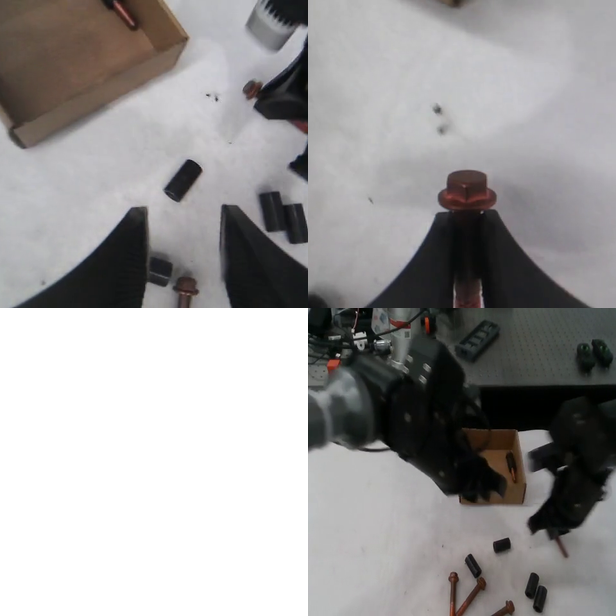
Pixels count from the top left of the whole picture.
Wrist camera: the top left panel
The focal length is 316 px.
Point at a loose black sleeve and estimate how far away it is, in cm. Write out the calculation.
Location: (182, 180)
Endpoints: (169, 198), (196, 163)
Size in pixels = sqrt((196 - 169)^2 + (198 - 163)^2) = 44 px
Physical size ≈ 3.7 cm
Depth = focal length * physical size / size in pixels = 316 * 3.7 / 44 = 26.6 cm
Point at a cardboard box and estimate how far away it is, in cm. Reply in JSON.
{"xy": [103, 90], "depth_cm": 24.2}
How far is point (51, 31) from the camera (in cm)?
28.3
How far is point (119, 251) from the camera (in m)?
0.08
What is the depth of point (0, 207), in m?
0.24
